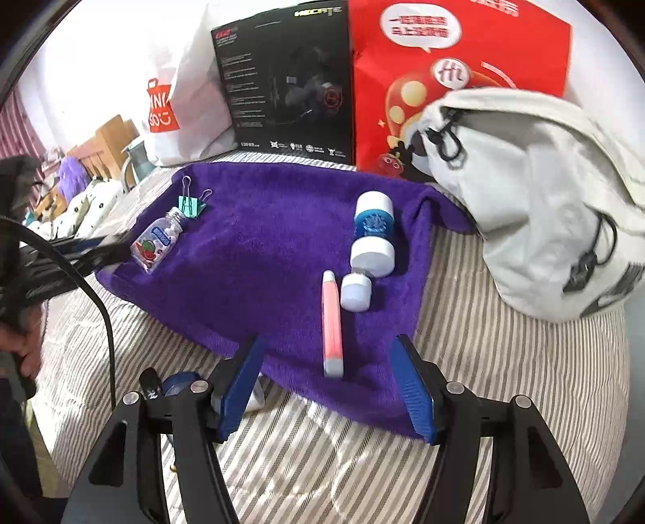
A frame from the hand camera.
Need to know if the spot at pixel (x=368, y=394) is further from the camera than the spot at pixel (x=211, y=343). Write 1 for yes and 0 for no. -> 0
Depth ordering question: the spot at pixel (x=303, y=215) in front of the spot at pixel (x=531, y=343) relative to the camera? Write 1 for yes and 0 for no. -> 0
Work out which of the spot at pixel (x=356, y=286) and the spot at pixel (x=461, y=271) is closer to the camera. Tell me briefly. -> The spot at pixel (x=356, y=286), I think.
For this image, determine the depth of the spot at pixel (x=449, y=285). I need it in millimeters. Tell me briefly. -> I'd estimate 207 millimetres.
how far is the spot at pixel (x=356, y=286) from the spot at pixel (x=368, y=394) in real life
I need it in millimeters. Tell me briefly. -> 81 millimetres
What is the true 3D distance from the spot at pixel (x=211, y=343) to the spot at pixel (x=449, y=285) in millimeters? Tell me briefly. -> I'd say 203 millimetres.
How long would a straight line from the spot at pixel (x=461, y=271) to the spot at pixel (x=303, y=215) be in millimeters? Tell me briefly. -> About 174 millimetres.
